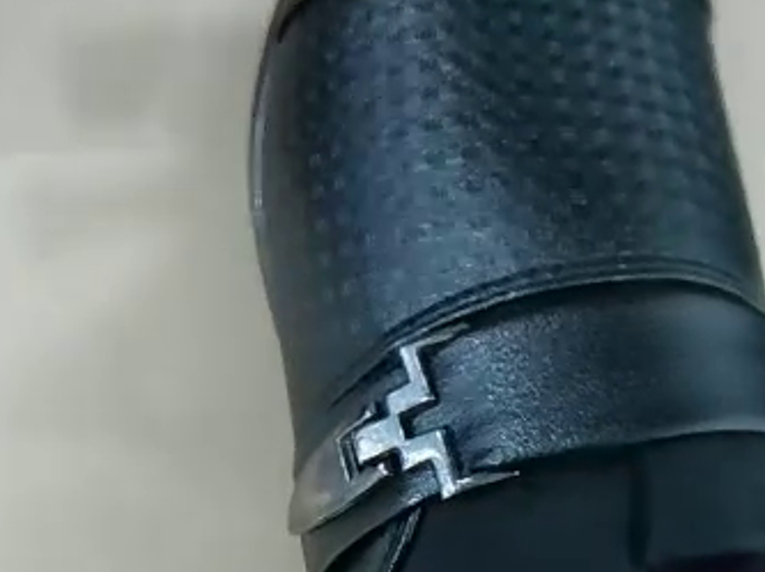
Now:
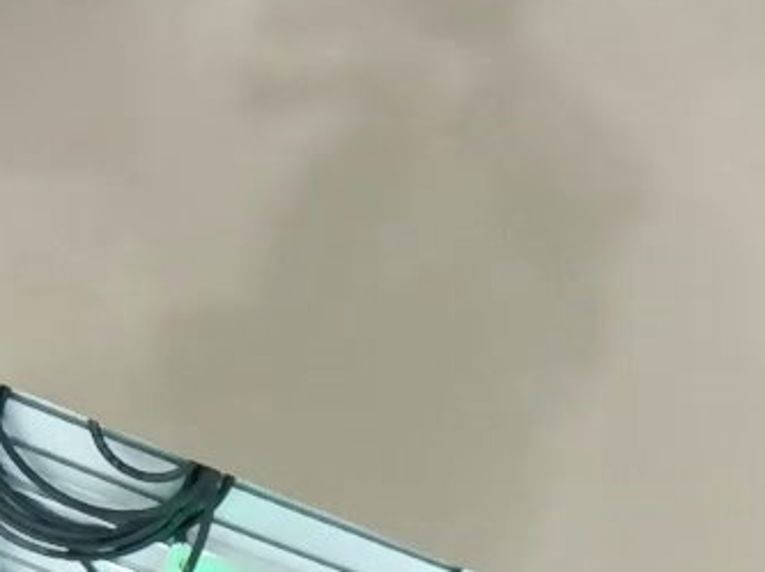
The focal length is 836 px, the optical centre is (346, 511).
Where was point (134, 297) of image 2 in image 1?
out of view
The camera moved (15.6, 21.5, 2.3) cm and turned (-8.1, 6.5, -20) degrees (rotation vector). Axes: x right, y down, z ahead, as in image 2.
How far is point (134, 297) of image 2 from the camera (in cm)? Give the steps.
Match in image 1: out of view, so can't triangulate
Estimated depth ≈ 29.4 cm
